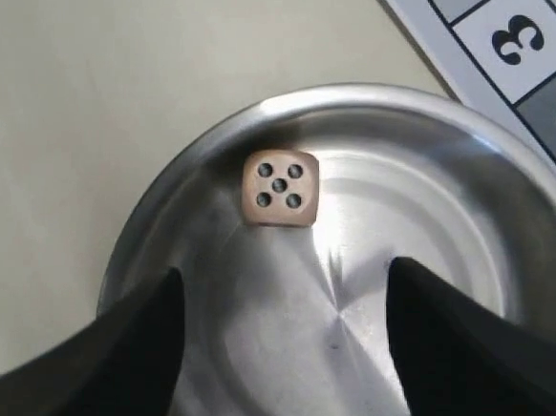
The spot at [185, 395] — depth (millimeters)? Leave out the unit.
202
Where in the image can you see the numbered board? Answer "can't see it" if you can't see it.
[497, 45]
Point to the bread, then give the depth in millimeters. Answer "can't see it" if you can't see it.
can't see it
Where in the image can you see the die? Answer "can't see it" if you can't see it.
[281, 188]
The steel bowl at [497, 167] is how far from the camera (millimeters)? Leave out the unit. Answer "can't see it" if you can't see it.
179
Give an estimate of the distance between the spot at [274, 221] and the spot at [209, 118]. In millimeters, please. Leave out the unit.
61
